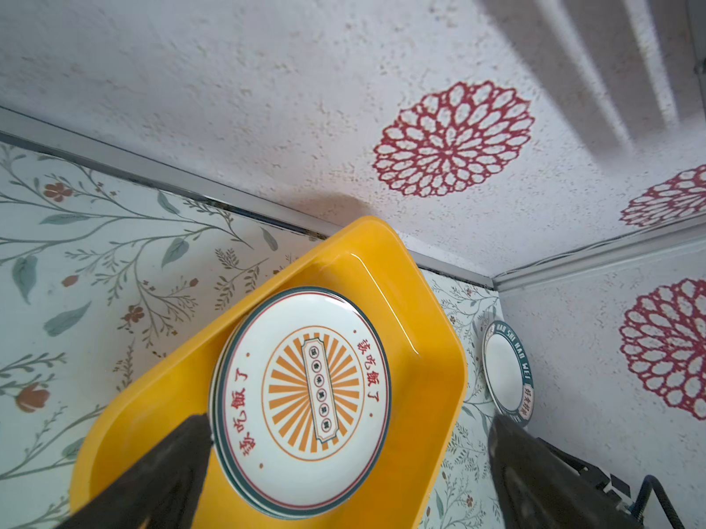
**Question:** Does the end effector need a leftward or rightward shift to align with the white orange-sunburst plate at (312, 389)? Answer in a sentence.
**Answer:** To grasp the white orange-sunburst plate at (312, 389), the jaws have to slide left.

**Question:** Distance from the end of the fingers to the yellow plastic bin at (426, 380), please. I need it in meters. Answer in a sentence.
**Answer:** Distance from the claw tips to the yellow plastic bin at (426, 380) is estimated at 0.345 m.

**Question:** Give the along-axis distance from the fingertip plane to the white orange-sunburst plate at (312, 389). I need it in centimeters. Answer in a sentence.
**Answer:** Only counting the approach direction, the white orange-sunburst plate at (312, 389) is forward of the fingertip plane by 14.1 cm.

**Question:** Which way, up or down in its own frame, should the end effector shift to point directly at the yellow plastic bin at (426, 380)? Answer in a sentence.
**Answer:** In the end effector's frame, pointing straight at the yellow plastic bin at (426, 380) requires the gripper to move down.

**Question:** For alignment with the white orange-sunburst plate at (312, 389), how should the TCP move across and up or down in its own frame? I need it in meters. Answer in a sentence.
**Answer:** The sideways and vertical offset from the gripper's axis to the white orange-sunburst plate at (312, 389) is 0.032 m left and 0.141 m down.

